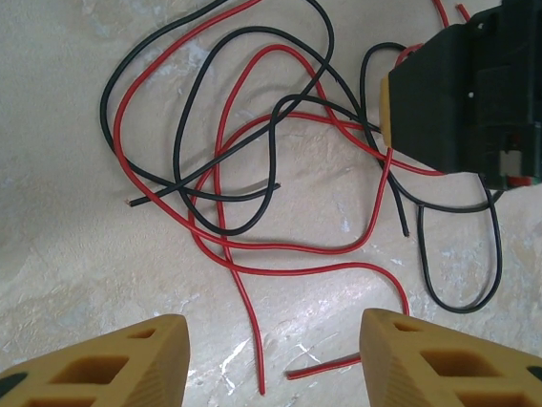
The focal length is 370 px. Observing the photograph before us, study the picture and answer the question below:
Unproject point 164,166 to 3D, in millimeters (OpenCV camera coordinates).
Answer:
(-57, -20, 199)

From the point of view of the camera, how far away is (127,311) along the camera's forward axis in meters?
0.19

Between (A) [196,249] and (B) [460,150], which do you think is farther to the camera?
(A) [196,249]

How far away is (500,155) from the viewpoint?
0.13 meters

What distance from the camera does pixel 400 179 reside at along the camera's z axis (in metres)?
0.24

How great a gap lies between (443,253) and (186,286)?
0.566ft

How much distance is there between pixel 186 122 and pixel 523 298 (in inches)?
10.71

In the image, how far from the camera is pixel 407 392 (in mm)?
65

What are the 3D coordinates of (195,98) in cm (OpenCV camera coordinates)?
(-4.2, -5.8, 20.4)

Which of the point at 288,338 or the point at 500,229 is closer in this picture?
the point at 288,338

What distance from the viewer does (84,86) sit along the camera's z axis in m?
0.19

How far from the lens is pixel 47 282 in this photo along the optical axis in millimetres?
182

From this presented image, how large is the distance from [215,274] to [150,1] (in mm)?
153

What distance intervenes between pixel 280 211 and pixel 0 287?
5.73 inches

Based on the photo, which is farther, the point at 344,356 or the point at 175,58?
the point at 344,356

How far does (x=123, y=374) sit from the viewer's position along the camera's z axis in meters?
0.07

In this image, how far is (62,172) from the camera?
0.603ft
